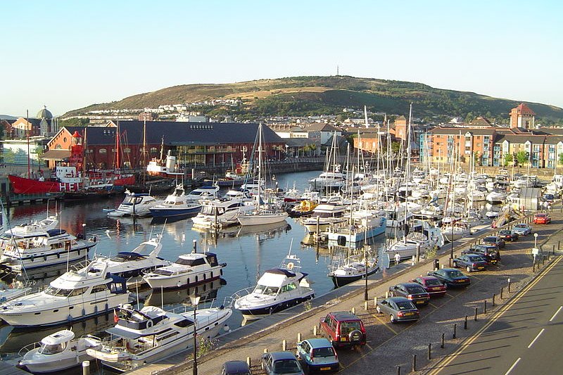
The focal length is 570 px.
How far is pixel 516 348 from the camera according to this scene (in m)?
17.1

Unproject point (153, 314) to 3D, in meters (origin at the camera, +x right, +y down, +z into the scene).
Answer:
(-4.47, 4.43, 20.09)

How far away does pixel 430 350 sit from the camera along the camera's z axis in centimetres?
1672

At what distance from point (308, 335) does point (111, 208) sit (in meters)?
45.9

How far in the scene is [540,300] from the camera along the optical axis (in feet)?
72.6

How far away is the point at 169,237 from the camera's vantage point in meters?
45.8

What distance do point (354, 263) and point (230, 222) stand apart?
21.0 metres

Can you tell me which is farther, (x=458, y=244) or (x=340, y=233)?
(x=340, y=233)

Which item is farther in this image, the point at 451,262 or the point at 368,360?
the point at 451,262

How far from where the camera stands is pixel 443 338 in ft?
56.9

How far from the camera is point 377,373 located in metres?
15.6

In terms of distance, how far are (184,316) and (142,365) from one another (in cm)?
321

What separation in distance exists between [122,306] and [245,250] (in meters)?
18.9

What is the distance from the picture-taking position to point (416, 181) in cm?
7606

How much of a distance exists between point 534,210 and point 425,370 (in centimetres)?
4089

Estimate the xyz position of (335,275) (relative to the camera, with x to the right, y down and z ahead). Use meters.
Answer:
(2.85, 4.66, 30.39)

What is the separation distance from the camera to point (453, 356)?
655 inches

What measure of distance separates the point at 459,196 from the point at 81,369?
56070 mm

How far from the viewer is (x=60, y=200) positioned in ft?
211

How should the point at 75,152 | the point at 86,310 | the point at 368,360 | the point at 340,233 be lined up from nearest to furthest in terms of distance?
the point at 368,360, the point at 86,310, the point at 340,233, the point at 75,152

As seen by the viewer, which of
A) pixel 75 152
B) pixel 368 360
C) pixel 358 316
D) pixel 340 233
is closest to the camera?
pixel 368 360

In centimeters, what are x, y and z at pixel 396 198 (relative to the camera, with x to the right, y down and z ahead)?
(1175, 115, 5859)

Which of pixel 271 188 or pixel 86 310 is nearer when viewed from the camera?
pixel 86 310
